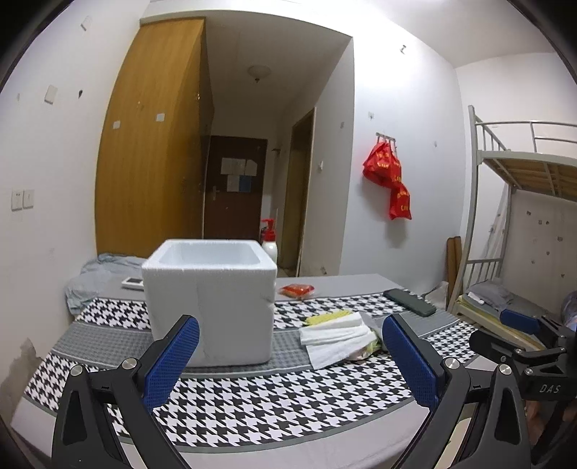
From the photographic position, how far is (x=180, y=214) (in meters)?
1.88

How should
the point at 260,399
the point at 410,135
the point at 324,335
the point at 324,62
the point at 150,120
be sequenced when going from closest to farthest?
the point at 260,399 → the point at 324,335 → the point at 150,120 → the point at 410,135 → the point at 324,62

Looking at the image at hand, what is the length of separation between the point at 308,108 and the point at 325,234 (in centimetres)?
160.2

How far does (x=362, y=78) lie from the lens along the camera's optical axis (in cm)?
129.5

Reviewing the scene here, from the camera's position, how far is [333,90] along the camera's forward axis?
1.63 m

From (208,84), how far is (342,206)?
2.33 meters

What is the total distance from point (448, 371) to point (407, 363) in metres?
0.02

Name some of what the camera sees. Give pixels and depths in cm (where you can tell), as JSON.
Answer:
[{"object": "yellow sponge", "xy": [330, 318]}, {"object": "bunk bed", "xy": [506, 224]}, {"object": "white foam box", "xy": [211, 299], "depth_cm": 26.3}, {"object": "dark phone", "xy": [409, 302], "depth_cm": 54.5}]

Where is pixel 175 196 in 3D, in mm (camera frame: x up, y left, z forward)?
(447, 940, 1617)

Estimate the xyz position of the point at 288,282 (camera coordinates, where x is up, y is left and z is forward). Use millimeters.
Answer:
(-95, 5, 667)

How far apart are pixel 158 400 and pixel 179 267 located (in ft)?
0.68

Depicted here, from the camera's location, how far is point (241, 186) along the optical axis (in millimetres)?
3775

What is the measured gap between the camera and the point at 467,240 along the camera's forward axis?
113.0 cm

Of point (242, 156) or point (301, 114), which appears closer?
point (301, 114)

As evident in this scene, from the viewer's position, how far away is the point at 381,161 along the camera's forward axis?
54.75 inches

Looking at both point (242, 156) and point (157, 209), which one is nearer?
point (157, 209)

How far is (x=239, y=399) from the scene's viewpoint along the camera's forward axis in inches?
9.39

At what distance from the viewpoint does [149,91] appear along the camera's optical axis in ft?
3.33
